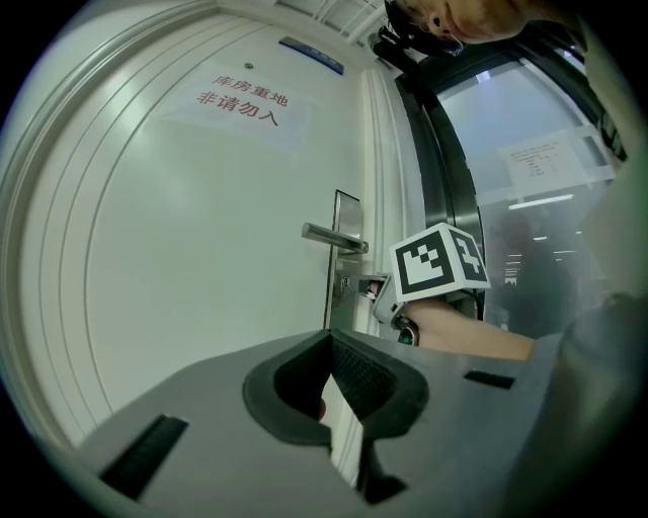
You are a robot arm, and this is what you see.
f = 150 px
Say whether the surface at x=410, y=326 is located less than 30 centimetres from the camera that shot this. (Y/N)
Y.
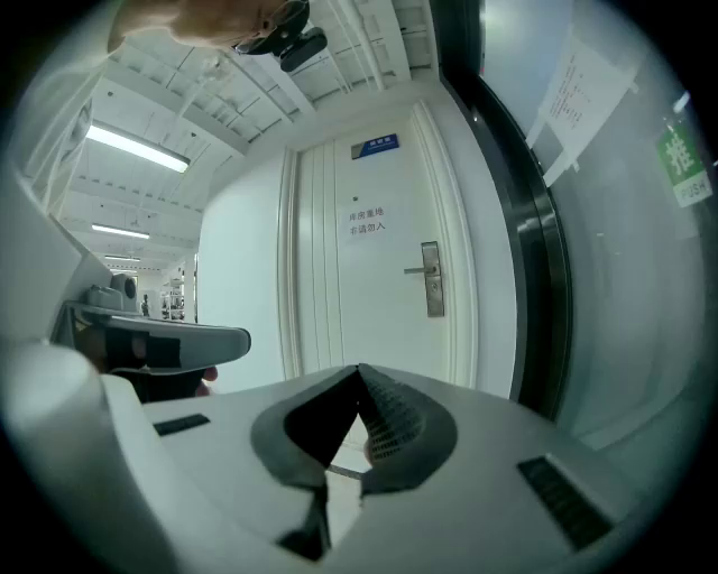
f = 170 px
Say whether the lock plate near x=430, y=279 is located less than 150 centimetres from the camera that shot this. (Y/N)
Y.
